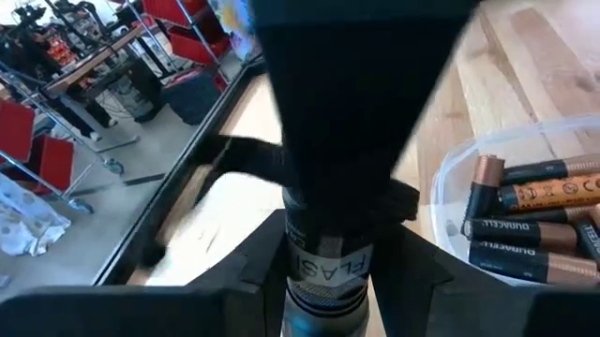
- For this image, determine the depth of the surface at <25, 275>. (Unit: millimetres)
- 2107 mm
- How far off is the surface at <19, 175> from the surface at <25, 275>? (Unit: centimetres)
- 70.9 cm
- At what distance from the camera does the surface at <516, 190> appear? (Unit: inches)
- 6.4 in
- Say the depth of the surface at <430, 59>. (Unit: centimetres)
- 4.7 cm
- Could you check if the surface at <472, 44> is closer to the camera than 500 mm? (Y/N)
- Y
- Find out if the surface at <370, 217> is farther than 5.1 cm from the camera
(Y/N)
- Y
